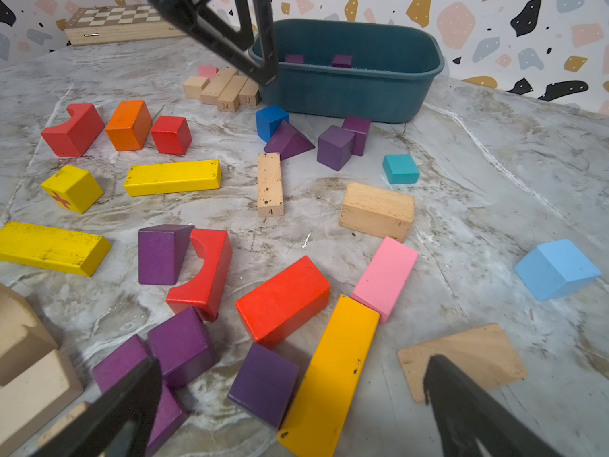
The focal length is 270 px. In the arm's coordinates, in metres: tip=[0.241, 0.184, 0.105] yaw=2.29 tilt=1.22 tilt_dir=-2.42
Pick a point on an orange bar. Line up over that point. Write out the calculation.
Orange bar: pixel (332, 373)
Spot straight below the gripper: (298, 415)
Error right in the image ≈ 0.020 m
Error up in the image ≈ 0.020 m
Image right, in the arm's axes = (cos(yaw), sin(yaw)) = (cos(2.29), sin(2.29)) = (-0.659, 0.752)
Image up, in the arm's axes = (-sin(yaw), cos(yaw)) = (-0.752, -0.659)
Move = error right × image right + error up × image up = 0.020 × (-0.659, 0.752) + 0.020 × (-0.752, -0.659) = (-0.028, 0.002) m
Goal = tip + move = (0.241, 0.184) + (-0.028, 0.002) = (0.213, 0.186) m
Length of the move = √((-0.028)² + 0.002²) = 0.028 m
Lined up already (within 0.02 m)? 0.028 ≥ 0.02, so no
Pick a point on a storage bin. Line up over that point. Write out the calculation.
Storage bin: pixel (349, 89)
Spot straight below the gripper: (298, 415)
Error right in the image ≈ 0.060 m
Error up in the image ≈ 0.286 m
Image right, in the arm's axes = (cos(yaw), sin(yaw)) = (cos(2.29), sin(2.29)) = (-0.659, 0.752)
Image up, in the arm's axes = (-sin(yaw), cos(yaw)) = (-0.752, -0.659)
Move = error right × image right + error up × image up = 0.060 × (-0.659, 0.752) + 0.286 × (-0.752, -0.659) = (-0.255, -0.143) m
Goal = tip + move = (0.241, 0.184) + (-0.255, -0.143) = (-0.014, 0.041) m
Length of the move = √((-0.255)² + (-0.143)²) = 0.292 m
Lined up already (within 0.02 m)? 0.292 ≥ 0.02, so no
